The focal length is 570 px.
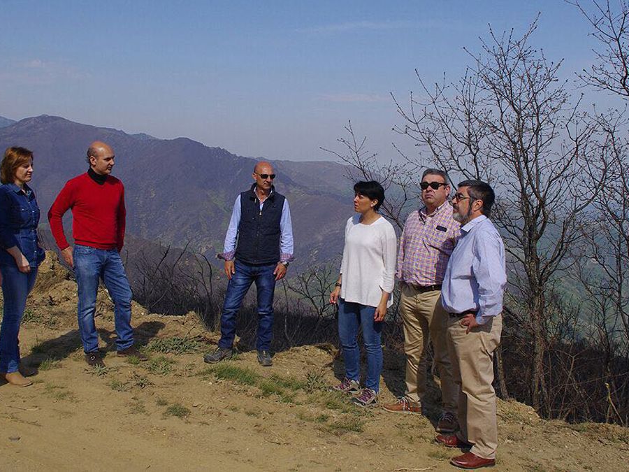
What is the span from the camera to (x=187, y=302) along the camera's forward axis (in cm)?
1089

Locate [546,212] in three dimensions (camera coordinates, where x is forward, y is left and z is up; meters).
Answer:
(6.30, -2.58, 0.26)

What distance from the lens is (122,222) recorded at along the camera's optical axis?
5.76 metres

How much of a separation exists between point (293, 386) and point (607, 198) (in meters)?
4.47

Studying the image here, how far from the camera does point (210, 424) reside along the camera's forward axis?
4746 mm

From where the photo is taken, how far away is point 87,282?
5.44 m

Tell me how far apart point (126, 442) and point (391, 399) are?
2.57 m

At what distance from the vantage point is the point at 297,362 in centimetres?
652

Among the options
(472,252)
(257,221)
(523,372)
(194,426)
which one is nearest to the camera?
(472,252)

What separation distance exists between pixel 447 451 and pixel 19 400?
11.8ft

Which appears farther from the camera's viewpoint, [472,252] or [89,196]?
[89,196]

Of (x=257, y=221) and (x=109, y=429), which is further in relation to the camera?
(x=257, y=221)

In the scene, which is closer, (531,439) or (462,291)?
(462,291)

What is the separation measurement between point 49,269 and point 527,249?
268 inches

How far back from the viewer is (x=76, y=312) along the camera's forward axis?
8.06 meters

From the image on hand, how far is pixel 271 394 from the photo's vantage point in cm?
546

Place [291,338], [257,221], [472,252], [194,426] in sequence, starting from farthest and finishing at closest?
[291,338], [257,221], [194,426], [472,252]

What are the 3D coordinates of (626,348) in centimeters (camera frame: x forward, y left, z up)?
(815, -449, -162)

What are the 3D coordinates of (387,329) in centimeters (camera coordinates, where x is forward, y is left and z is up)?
(1035, -132, -168)

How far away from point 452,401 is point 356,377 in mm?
1071

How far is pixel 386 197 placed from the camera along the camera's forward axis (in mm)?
7625

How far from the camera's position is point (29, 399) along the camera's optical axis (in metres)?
4.97

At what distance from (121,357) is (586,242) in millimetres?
5607
